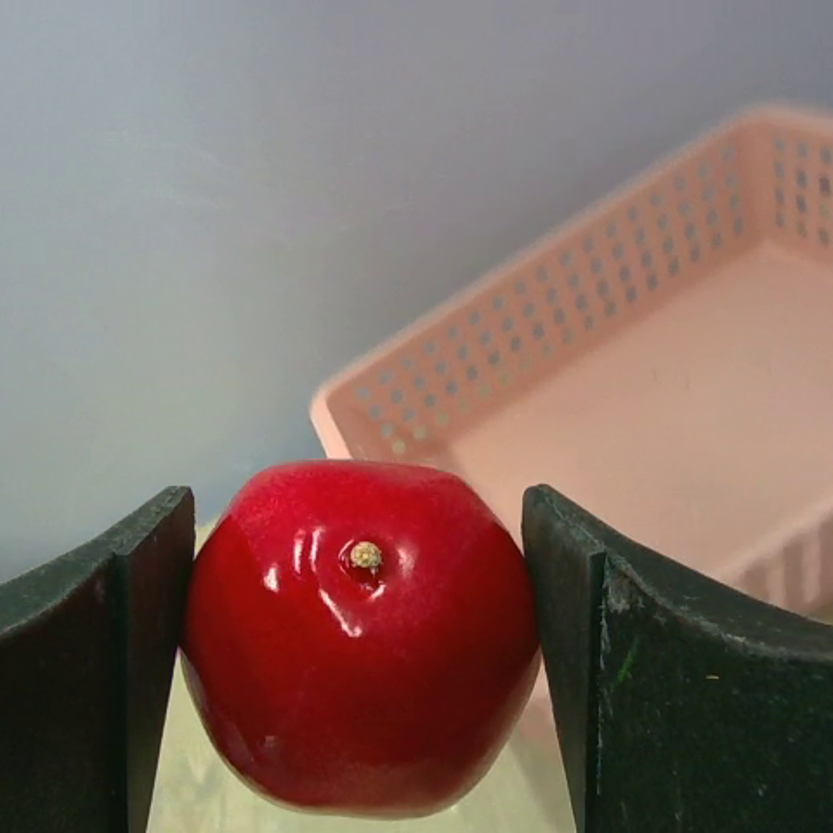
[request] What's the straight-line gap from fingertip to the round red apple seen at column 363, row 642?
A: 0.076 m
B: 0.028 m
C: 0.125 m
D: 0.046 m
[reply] D
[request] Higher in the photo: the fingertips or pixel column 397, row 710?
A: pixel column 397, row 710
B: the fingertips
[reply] B
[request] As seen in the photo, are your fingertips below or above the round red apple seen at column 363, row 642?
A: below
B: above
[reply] B
